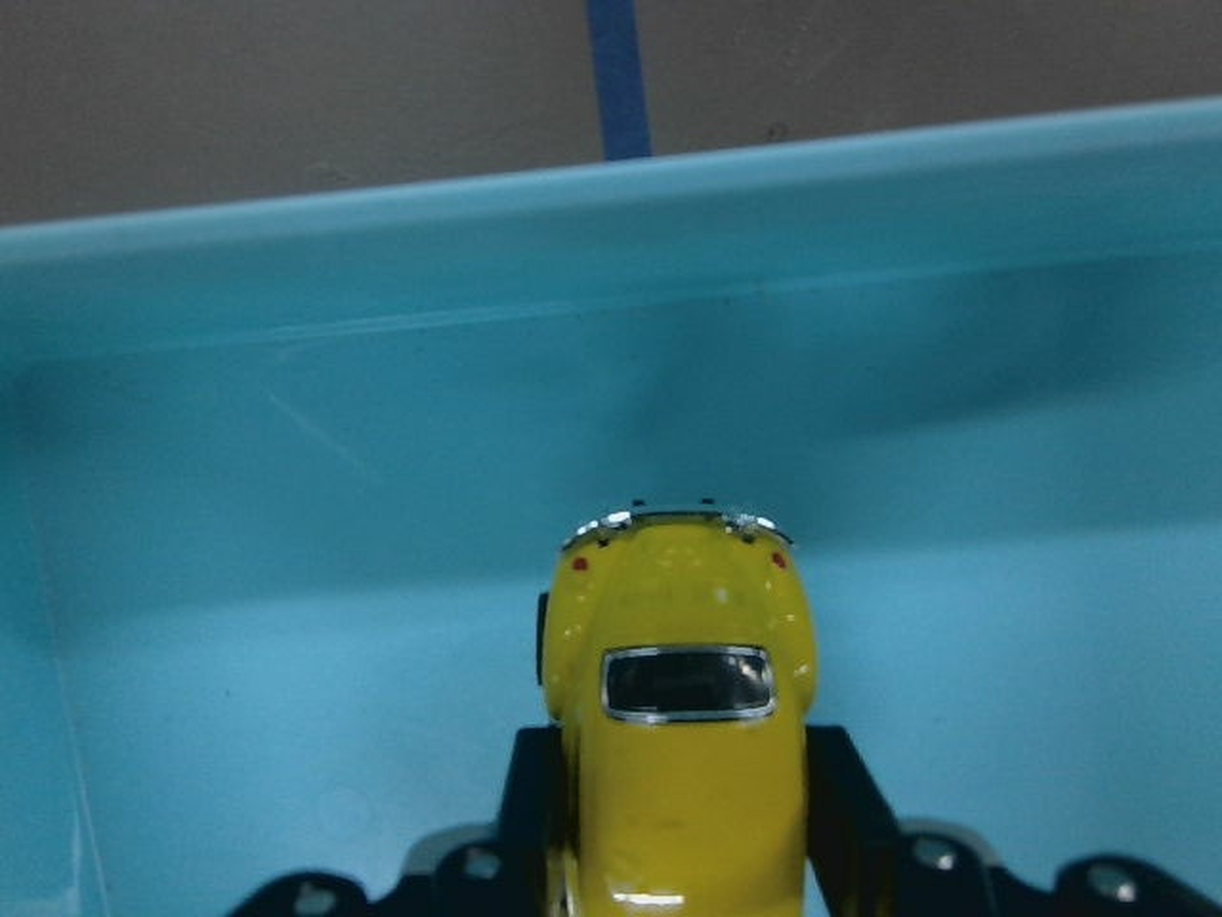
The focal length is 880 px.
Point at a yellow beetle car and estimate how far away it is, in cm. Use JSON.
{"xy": [676, 631], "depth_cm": 13.3}
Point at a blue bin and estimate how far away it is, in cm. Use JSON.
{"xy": [312, 430], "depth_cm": 19.5}
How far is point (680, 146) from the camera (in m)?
0.187
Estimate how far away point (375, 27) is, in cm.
18.8
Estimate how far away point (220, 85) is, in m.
0.191
